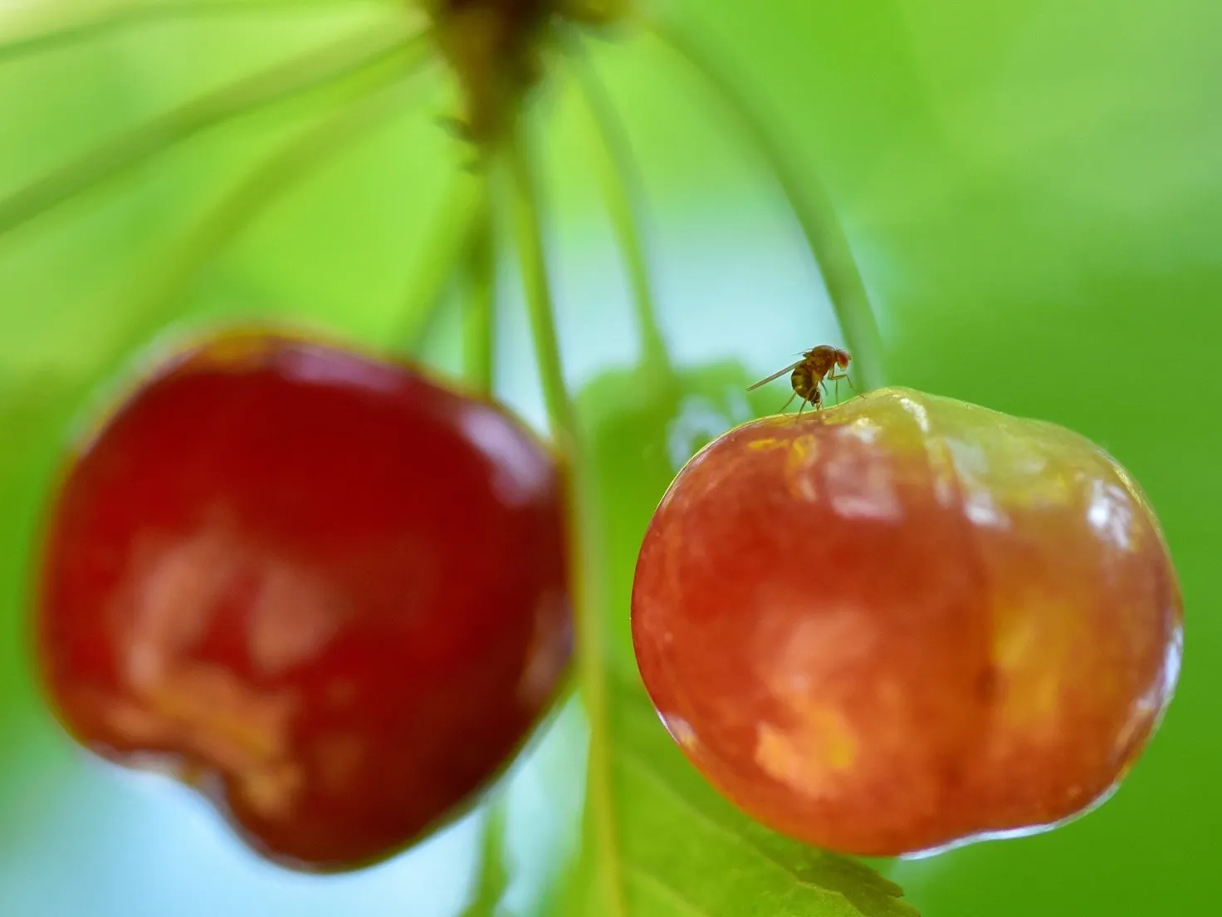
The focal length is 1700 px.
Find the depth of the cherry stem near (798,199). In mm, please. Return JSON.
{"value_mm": 59}
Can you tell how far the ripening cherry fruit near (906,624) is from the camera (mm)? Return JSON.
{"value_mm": 47}
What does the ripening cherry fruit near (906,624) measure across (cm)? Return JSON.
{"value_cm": 1.5}
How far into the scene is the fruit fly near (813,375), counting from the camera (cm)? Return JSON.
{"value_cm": 5.6}
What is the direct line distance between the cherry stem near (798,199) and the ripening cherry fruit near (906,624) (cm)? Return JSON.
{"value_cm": 1.9}
